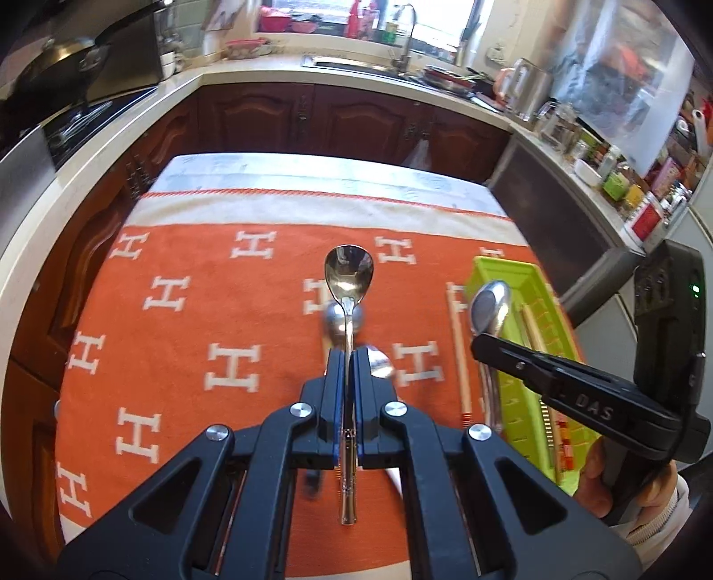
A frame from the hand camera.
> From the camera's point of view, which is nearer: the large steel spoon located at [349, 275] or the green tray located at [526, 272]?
large steel spoon
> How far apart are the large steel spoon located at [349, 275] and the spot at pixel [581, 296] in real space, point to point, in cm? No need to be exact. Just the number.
81
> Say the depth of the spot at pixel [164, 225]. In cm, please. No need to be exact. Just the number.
30
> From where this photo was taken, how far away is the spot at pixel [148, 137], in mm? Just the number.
390
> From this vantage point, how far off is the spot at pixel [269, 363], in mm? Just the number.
228
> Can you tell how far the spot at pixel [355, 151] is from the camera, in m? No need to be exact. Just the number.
0.86
